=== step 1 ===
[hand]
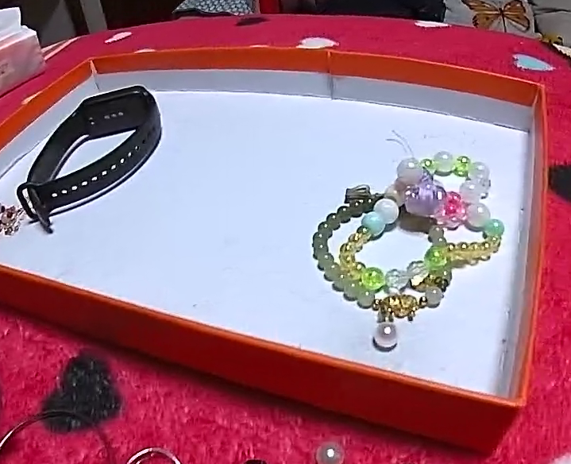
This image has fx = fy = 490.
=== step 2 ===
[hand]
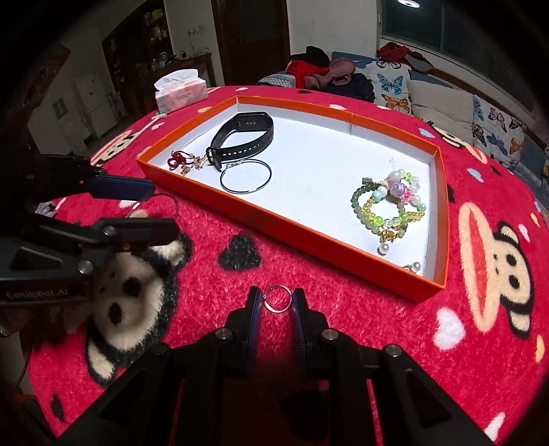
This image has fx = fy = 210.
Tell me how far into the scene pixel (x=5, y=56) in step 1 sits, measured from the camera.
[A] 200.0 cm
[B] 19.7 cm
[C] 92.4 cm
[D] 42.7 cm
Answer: D
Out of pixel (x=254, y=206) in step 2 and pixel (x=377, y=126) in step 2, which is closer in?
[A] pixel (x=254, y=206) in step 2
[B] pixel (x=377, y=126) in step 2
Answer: A
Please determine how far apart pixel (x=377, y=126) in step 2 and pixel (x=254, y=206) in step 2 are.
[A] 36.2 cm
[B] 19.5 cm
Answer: B
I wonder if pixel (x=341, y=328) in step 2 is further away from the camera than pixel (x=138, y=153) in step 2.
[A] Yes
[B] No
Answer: B
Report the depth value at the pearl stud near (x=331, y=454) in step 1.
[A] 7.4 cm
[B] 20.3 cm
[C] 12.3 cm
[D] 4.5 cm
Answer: C
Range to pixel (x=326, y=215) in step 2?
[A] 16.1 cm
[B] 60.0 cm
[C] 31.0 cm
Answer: A
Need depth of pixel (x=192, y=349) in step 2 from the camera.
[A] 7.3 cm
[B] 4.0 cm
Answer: A
